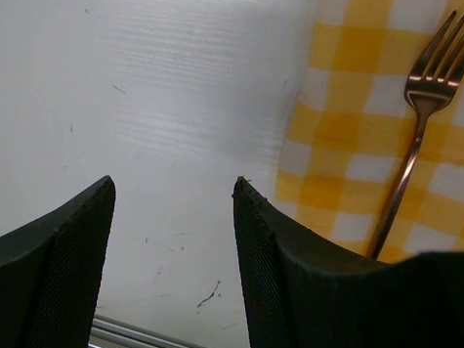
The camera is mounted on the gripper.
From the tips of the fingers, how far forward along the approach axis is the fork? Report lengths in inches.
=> ~3.0 in.
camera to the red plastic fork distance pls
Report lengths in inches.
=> Not in the image.
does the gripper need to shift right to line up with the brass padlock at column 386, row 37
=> Can't see any brass padlock.
